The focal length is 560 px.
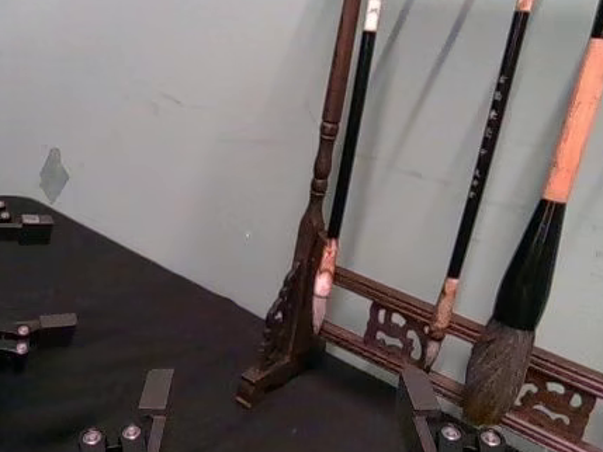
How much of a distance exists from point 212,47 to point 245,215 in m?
0.16

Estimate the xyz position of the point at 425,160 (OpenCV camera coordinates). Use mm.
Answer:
(90, -48, 411)

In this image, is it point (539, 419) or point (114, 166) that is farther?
point (114, 166)

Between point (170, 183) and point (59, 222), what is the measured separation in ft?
0.65

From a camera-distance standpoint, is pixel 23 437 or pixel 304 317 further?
pixel 304 317

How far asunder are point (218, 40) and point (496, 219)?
0.29 m

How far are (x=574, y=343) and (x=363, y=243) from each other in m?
0.16

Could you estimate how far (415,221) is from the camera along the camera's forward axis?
425mm

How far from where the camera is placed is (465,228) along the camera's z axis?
0.33 m

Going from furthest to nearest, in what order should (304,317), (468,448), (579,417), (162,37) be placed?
(162,37), (304,317), (579,417), (468,448)

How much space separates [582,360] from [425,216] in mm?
139

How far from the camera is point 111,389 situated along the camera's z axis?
0.40m

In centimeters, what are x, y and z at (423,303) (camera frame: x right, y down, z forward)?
(7.9, 5.1, 36.8)

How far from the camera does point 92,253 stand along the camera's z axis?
1.985 feet

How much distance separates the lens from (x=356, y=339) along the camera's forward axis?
1.319ft

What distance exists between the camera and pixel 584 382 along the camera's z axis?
0.32 meters

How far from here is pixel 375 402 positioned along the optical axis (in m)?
0.43

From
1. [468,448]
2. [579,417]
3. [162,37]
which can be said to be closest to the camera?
[468,448]

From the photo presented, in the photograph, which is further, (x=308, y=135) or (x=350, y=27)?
(x=308, y=135)

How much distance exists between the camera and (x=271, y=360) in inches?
16.33

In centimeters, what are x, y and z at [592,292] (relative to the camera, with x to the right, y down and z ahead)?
(18.3, 4.2, 36.3)

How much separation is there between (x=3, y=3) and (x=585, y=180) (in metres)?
0.72

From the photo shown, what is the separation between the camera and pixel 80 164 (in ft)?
2.19
